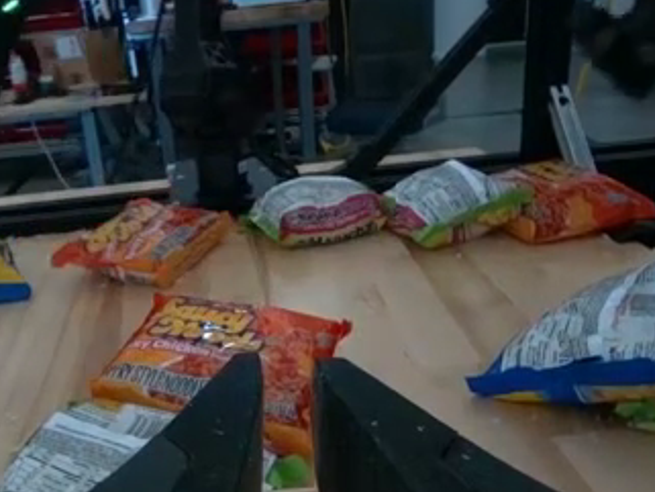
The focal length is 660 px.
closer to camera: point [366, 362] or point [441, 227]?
point [366, 362]
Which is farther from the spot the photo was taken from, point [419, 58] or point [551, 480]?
point [419, 58]
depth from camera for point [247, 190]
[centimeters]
roughly 76.9 cm
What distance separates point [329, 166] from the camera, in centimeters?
roughly 90.6 cm
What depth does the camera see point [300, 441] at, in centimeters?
roughly 35.1 cm
